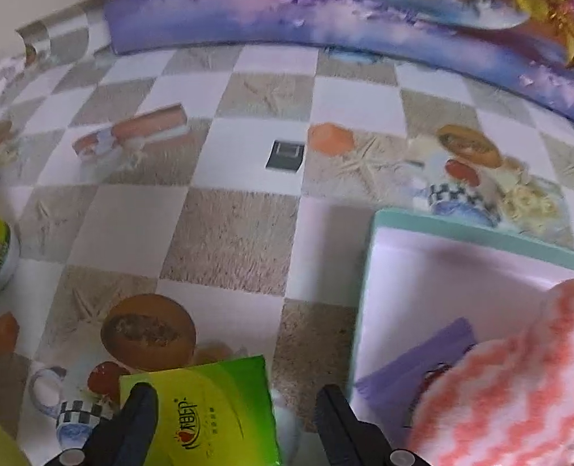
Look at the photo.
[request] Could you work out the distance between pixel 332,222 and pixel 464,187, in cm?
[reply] 9.7 cm
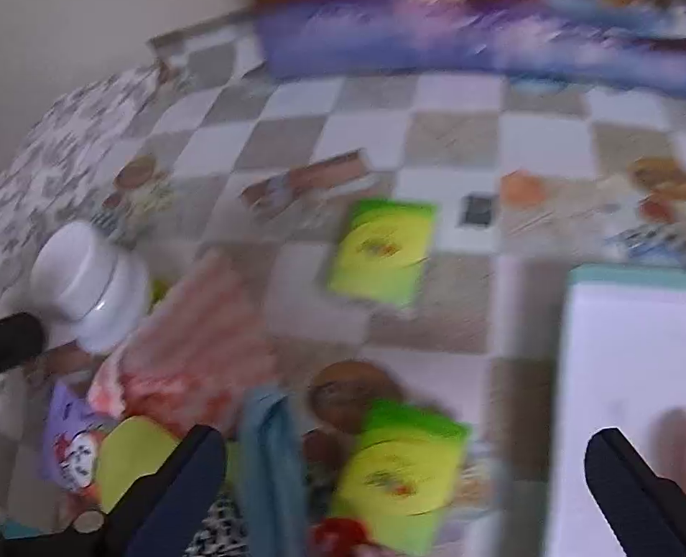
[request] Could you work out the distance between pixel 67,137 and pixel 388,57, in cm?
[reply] 43.8 cm
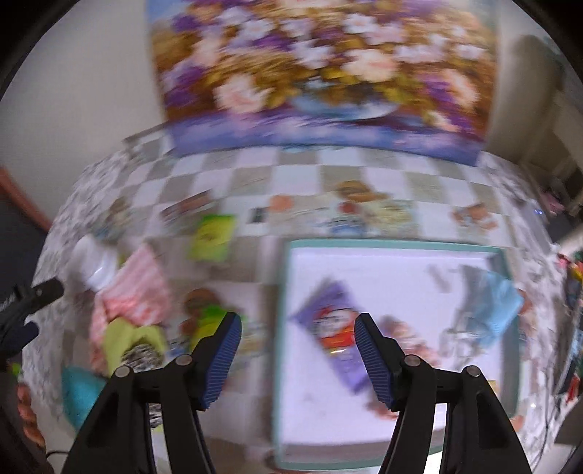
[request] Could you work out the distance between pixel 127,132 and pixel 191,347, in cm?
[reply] 57.2 cm
